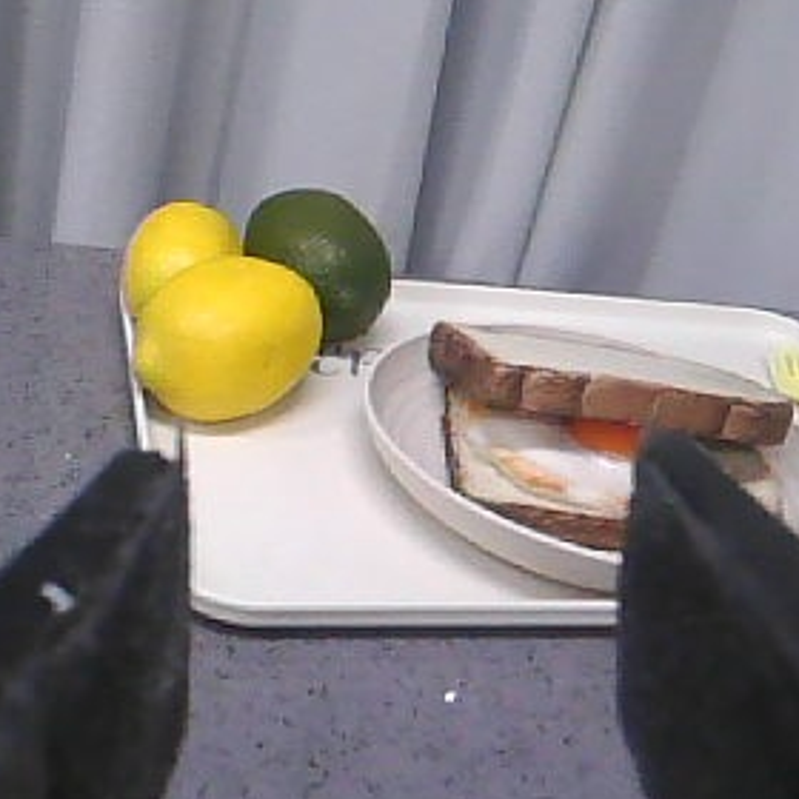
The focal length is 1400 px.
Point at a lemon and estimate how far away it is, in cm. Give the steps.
Location: (232, 332)
Edges: (160, 403), (291, 271)
Size in pixels = sqrt((291 - 160)^2 + (403 - 271)^2) = 186 px
Actual size: about 7.5 cm
Depth = focal length * actual size / size in pixels = 1400 * 7.5 / 186 = 56.5 cm
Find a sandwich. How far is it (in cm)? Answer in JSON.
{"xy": [549, 409], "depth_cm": 52.9}
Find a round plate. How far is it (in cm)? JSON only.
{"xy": [403, 398], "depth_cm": 61.3}
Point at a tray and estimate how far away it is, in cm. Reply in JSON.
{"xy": [306, 537], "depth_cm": 50.6}
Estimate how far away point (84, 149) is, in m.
0.708
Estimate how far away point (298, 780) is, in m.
0.397
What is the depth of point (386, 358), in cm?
59.4
